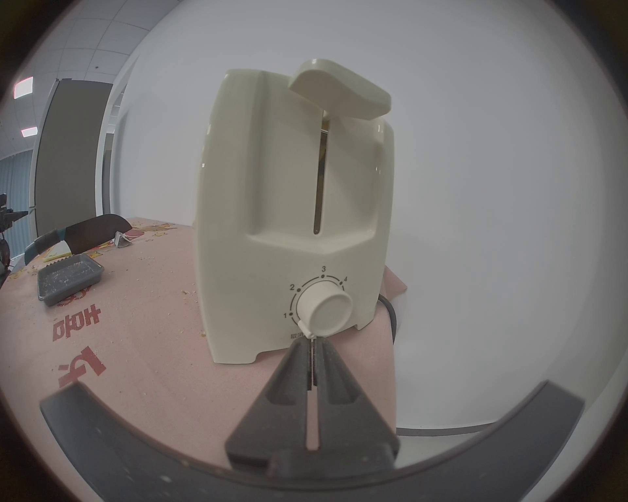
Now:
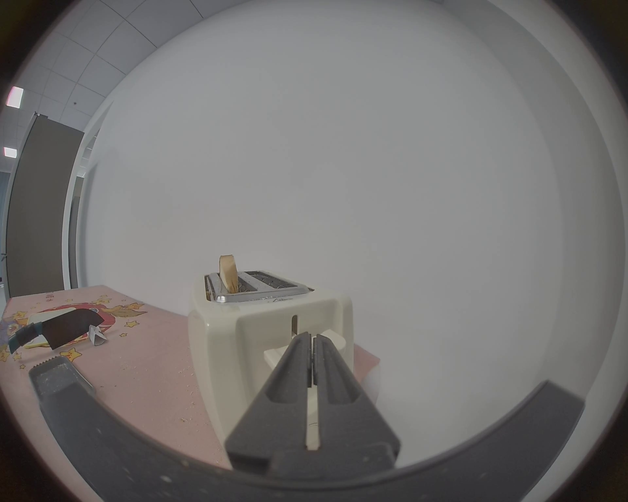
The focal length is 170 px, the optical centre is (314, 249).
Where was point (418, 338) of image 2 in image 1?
[452, 269]
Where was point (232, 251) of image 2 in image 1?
hidden
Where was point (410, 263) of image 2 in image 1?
[453, 180]
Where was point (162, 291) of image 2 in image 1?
[193, 208]
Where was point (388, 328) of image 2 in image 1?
[422, 249]
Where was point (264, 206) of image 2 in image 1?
hidden
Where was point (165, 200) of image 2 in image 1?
[200, 121]
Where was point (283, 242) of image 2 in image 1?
hidden
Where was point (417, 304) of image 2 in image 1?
[456, 227]
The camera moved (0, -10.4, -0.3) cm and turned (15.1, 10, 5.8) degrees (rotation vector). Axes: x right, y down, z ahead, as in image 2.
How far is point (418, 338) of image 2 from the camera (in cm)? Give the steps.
Same point in image 1: (452, 269)
Lens distortion: too large to triangulate
Depth by eye ≈ 31.1 cm
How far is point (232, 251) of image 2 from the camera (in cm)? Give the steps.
Same point in image 1: hidden, so can't triangulate
Depth by eye ≈ 37.5 cm
